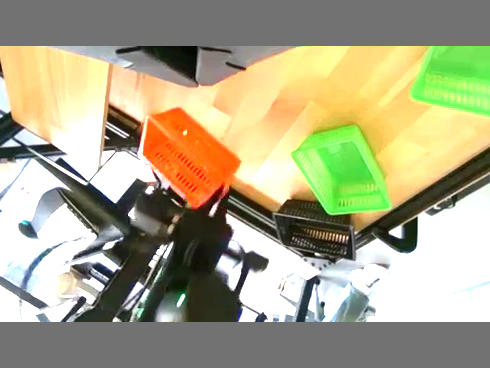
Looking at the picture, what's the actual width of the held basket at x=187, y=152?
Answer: Around 10.0 cm, I'd say.
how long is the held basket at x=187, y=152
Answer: I make the held basket at x=187, y=152 about 15.4 cm.
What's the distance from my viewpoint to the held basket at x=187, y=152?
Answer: Around 53.6 cm.
